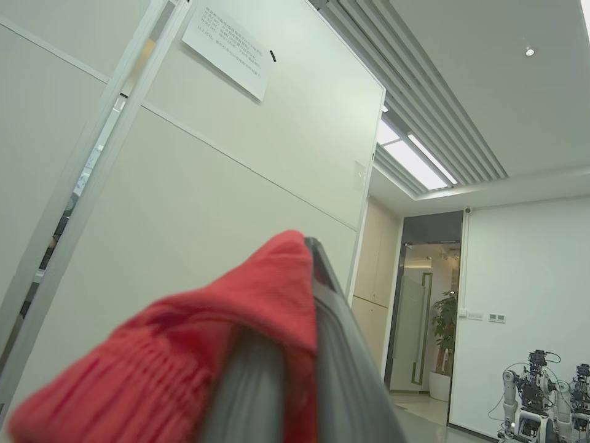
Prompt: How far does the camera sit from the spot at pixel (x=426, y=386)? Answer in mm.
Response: 3934 millimeters.

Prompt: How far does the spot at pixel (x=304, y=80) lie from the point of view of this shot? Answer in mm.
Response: 1240 millimeters.

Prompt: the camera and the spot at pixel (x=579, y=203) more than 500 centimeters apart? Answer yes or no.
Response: No.

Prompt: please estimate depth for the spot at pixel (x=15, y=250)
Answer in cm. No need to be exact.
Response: 61 centimeters.

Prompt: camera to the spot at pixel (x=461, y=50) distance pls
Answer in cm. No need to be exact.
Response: 213 centimeters.

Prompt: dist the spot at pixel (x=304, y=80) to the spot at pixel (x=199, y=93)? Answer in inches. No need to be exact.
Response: 20 inches.

